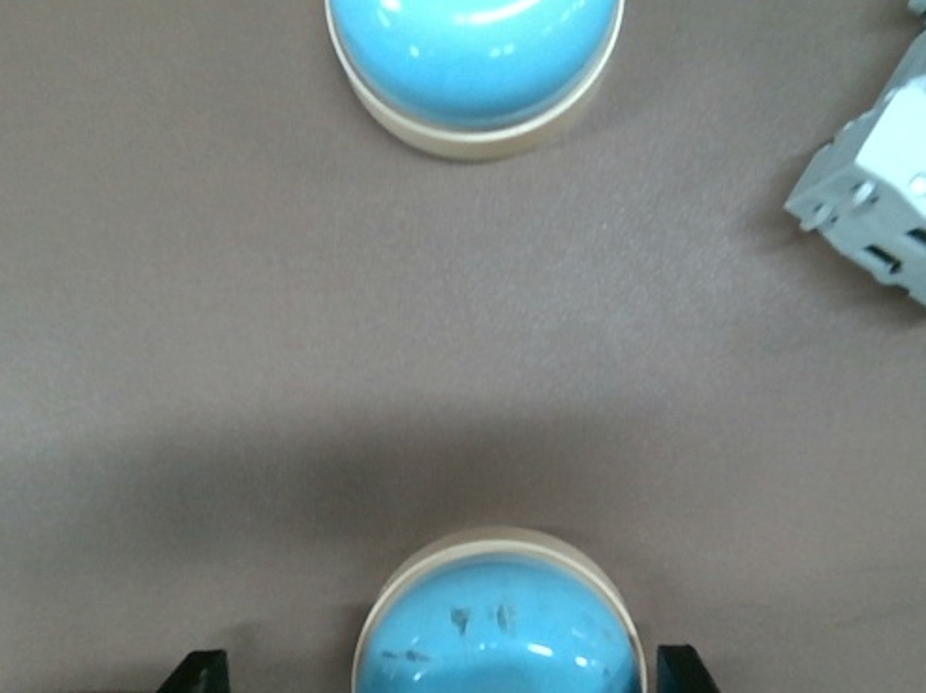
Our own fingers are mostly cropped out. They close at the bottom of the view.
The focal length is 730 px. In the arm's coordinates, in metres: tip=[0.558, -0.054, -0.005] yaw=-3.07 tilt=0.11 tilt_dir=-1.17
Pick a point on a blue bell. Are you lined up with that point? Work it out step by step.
Blue bell: at (502, 686)
Spot straight below the gripper: (442, 661)
Gap right in the image: about 0.013 m
Gap up in the image: about 0.006 m, after correcting for the viewing angle (in raw pixels, the point is below the landing spot)
Image right, in the arm's axes = (cos(yaw), sin(yaw)) = (cos(-3.07), sin(-3.07)) = (-0.997, -0.072)
Image up, in the arm's axes = (-sin(yaw), cos(yaw)) = (0.072, -0.997)
Move = gap right * image right + gap up * image up = 0.013 * (-0.997, -0.072) + 0.006 * (0.072, -0.997) = (-0.013, -0.007) m
Target = tip + move = (0.558, -0.054) + (-0.013, -0.007) = (0.545, -0.061) m
Length of the move = sqrt((-0.013)^2 + (-0.007)^2) = 0.015 m
Lined up (within 0.02 m)? 0.015 < 0.02, so yes
